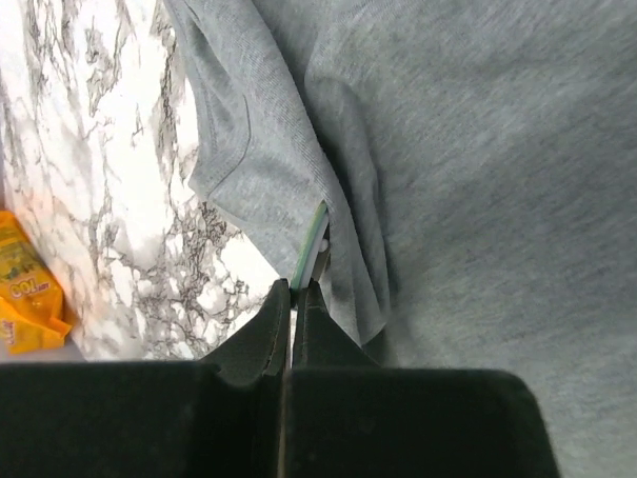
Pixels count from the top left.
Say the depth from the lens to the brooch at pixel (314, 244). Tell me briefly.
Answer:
Its depth is about 13.8 centimeters.
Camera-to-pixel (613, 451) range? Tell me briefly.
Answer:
Its depth is about 14.8 centimeters.
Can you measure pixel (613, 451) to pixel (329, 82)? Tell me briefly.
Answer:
roughly 17.3 centimeters
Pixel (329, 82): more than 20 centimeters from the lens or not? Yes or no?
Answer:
No
